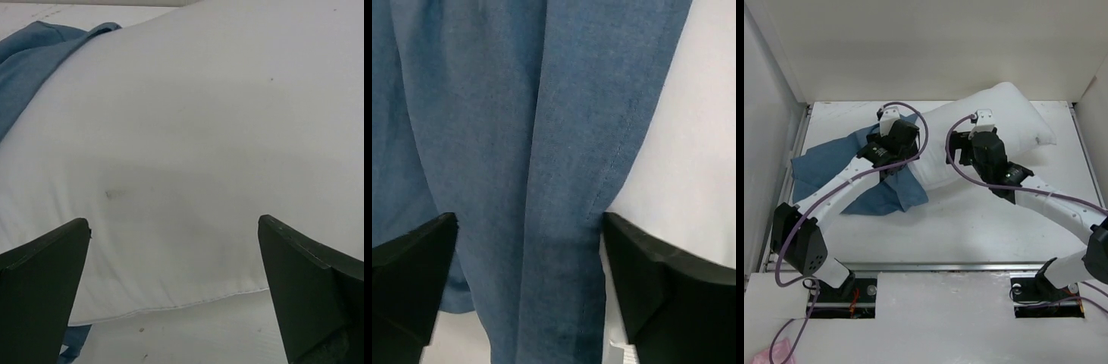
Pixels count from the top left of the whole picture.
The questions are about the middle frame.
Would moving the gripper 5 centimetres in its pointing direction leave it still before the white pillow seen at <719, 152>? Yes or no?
no

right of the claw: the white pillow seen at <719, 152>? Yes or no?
yes

